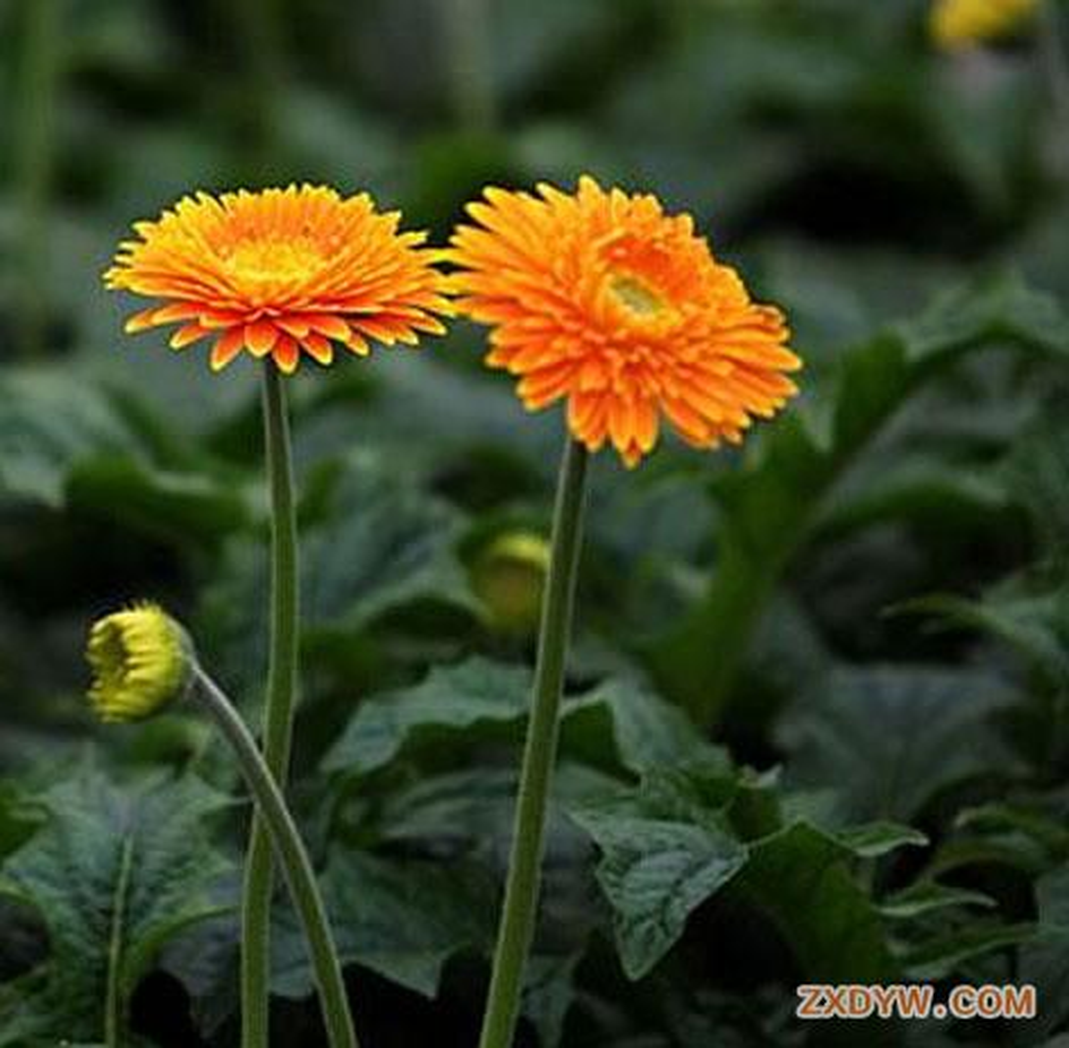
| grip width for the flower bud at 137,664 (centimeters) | 3.3 |
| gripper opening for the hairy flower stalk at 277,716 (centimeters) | 0.6 |
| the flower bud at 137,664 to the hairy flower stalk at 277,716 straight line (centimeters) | 6.4 |
